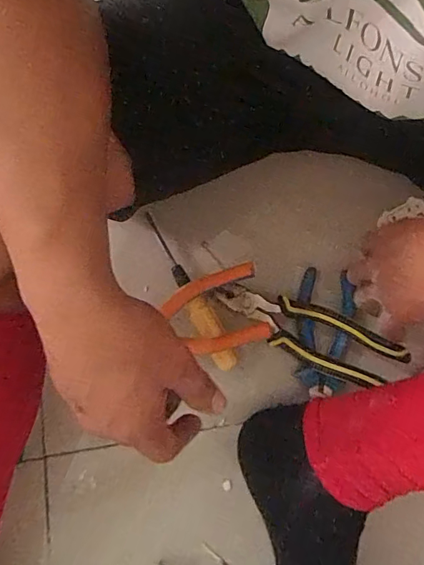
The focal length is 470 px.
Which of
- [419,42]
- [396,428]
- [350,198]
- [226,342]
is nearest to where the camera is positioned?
[419,42]

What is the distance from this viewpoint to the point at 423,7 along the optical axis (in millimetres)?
234

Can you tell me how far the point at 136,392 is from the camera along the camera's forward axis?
0.986 feet

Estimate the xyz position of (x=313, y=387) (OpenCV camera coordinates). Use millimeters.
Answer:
(100, 101, 459)

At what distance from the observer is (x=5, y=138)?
0.275 metres

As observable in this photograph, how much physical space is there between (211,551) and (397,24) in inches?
18.29

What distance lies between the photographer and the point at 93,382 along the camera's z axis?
29.8 centimetres

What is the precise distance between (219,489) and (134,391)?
0.728 feet

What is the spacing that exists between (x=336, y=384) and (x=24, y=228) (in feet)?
1.044

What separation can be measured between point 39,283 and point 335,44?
25.4 cm

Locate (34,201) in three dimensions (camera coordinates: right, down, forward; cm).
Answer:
(-10.6, -4.9, 28.3)

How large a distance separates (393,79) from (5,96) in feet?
0.777

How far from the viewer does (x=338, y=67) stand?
0.317m

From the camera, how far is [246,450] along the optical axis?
0.442 metres

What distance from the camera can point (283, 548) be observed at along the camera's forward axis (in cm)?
39.1

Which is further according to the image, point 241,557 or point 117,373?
point 241,557

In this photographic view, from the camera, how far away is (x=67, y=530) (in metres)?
0.481

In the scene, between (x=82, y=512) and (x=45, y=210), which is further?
(x=82, y=512)

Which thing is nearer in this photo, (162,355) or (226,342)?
(162,355)

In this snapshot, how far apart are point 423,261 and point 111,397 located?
0.232 meters

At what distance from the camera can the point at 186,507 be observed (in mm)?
472

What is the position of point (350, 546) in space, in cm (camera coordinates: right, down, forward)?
(11.0, 20.8, 38.4)

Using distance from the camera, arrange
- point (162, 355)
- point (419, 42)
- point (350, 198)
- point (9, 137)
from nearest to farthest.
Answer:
point (419, 42) → point (9, 137) → point (162, 355) → point (350, 198)
